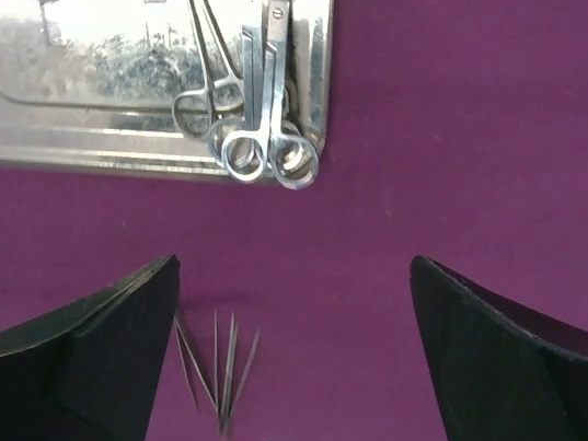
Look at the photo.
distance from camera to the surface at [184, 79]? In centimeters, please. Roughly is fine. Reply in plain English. The depth of the surface at [184, 79] is 24 cm.
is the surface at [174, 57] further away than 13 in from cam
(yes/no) No
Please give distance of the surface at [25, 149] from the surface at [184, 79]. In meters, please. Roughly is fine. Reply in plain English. From the surface at [25, 149] to the surface at [184, 79] it is 0.12 m.
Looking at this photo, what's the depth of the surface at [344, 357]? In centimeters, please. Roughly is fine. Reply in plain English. The distance from the camera to the surface at [344, 357] is 31 cm.
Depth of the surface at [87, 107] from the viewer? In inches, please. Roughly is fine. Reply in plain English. The surface at [87, 107] appears at a camera distance of 10 in.
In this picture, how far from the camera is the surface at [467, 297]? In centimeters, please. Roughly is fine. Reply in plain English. The z-distance from the camera to the surface at [467, 297] is 10 cm.
